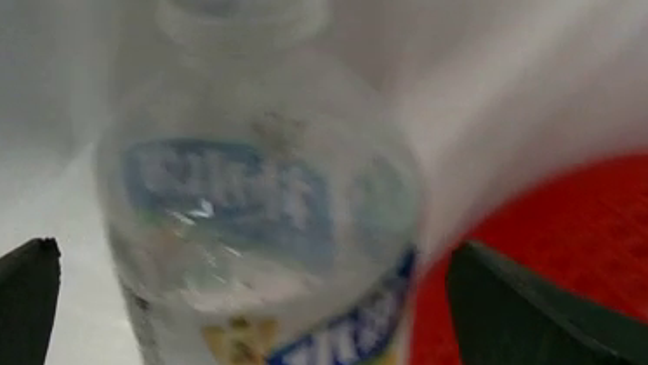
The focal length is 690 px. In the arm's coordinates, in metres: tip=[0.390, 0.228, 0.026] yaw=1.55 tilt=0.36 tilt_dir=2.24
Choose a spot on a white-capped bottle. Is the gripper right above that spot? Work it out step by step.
White-capped bottle: at (259, 183)
Spot straight below the gripper: (250, 257)
Error right in the image ≈ -0.001 m
Error up in the image ≈ 0.027 m
Image right, in the arm's axes = (cos(yaw), sin(yaw)) = (cos(1.55), sin(1.55)) = (0.021, 1.000)
Image up, in the arm's axes = (-sin(yaw), cos(yaw)) = (-1.000, 0.021)
Move = error right × image right + error up × image up = -0.001 × (0.021, 1.000) + 0.027 × (-1.000, 0.021) = (-0.027, 0.000) m
Goal = tip + move = (0.390, 0.228) + (-0.027, 0.000) = (0.363, 0.228) m
Distance to move = √((-0.027)² + 0.000²) = 0.027 m
Lined up (within 0.02 m)? 0.027 ≥ 0.02, so no
